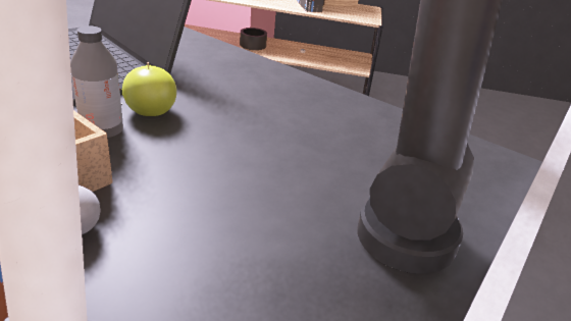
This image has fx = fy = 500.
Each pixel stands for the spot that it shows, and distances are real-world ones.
Going straight from the spot at (236,289) to the spot at (96,112) covers 35.9 centimetres.
Going straight from the bottle at (96,82) to the spot at (218,51) covers 41.3 centimetres.
Going straight from the spot at (158,23) to the spot at (457,196) covers 65.0 centimetres.
Going straight from the spot at (559,313) to the spot at (66,86) covers 196.0 centimetres.
Of the bottle at (96,82) and the spot at (218,51), the shallower in depth is the bottle at (96,82).
Of the spot at (457,196) and the spot at (96,112), nearest the camera position is the spot at (457,196).
